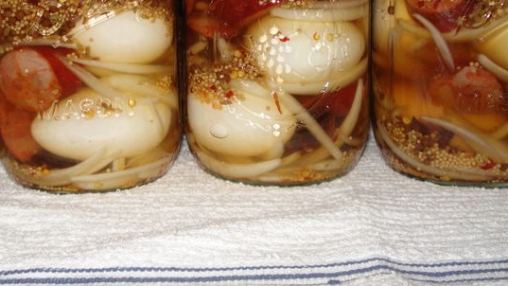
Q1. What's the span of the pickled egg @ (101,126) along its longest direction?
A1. 6.4 centimetres

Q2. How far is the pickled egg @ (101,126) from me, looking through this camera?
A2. 48.2 centimetres

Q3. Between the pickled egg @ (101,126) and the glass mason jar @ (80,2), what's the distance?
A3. 5.8 centimetres

